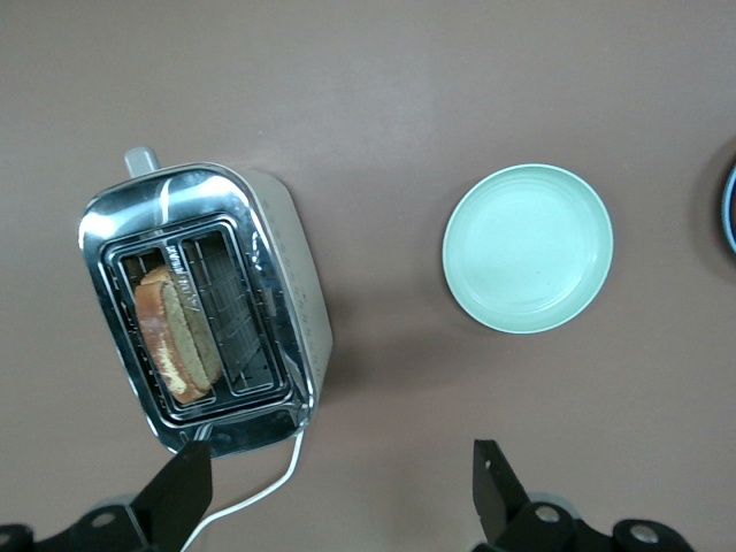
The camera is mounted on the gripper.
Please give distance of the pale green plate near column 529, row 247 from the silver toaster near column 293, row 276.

Roughly 29.6 centimeters.

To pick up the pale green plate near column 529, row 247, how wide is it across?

Best guess: 20.2 centimeters.

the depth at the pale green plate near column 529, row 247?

Approximately 53.7 centimeters.

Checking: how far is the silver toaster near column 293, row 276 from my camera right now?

About 40.1 centimeters.

